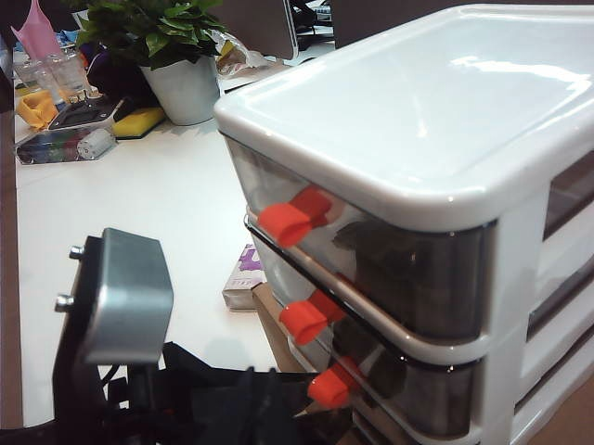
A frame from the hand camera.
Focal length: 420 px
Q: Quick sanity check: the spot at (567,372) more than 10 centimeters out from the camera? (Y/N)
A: Y
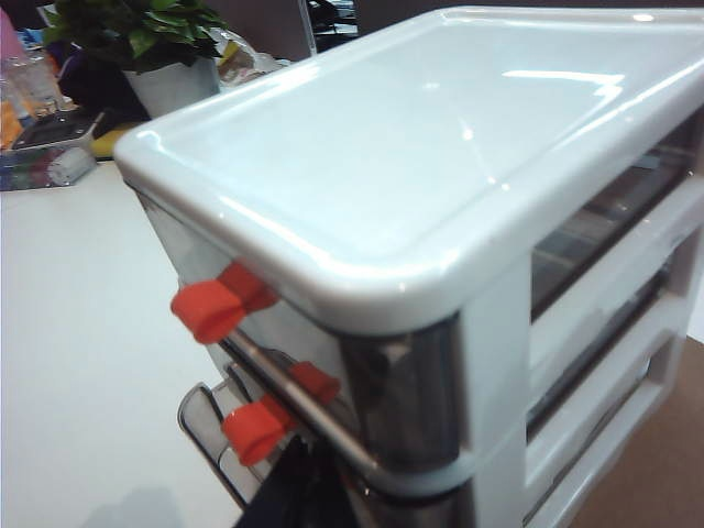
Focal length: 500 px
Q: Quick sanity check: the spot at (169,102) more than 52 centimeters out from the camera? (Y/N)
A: Y
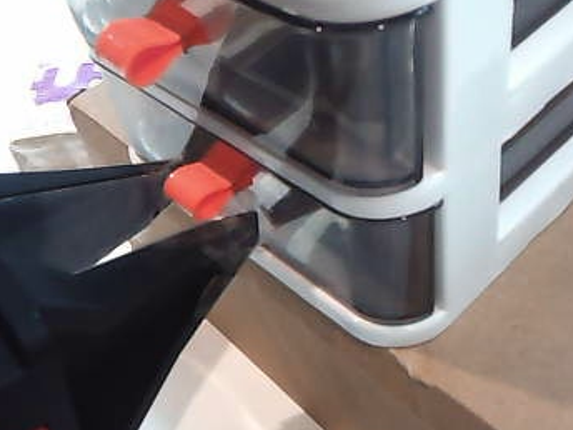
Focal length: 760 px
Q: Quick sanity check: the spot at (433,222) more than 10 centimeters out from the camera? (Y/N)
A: Y
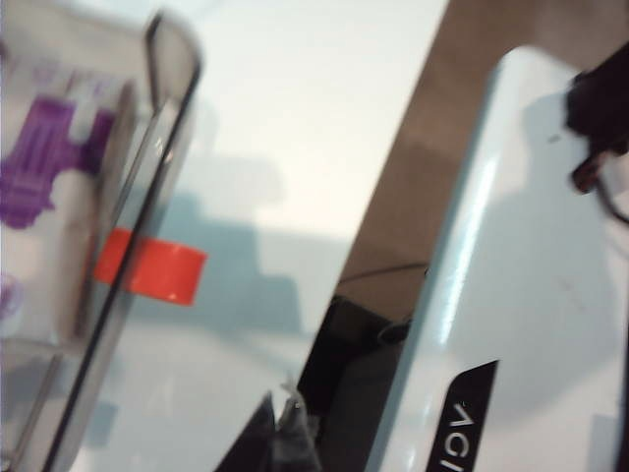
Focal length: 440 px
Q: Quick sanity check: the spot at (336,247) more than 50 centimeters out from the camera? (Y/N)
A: N
